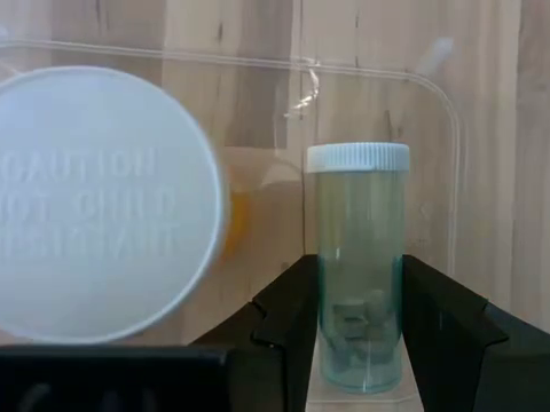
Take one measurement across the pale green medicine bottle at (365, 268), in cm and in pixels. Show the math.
True span ≈ 2.1 cm
Edges: (320, 268), (401, 268)
Apparent span = 401 − 320 = 81 px
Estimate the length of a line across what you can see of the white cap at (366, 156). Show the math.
True span ≈ 2.6 cm
Edges: (307, 157), (408, 156)
Apparent span = √((408 − 307)² + (157 − 156)²) = 101 px
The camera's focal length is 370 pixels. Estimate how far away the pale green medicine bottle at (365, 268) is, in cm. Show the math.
Depth = focal length × true span / apparent span = 370 × 2.1 / 81 = 9.6 cm
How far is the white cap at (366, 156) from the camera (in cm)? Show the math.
Depth = focal length × true span / apparent span = 370 × 2.6 / 101 = 9.5 cm
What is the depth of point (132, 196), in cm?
6.2
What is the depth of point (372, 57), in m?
0.140
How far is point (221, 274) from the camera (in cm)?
13.4
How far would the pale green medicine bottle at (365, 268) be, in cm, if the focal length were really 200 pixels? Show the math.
Depth = focal length × true span / apparent span = 200 × 2.1 / 81 = 5.2 cm
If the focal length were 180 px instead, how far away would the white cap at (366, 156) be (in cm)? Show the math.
Depth = focal length × true span / apparent span = 180 × 2.6 / 101 = 4.6 cm
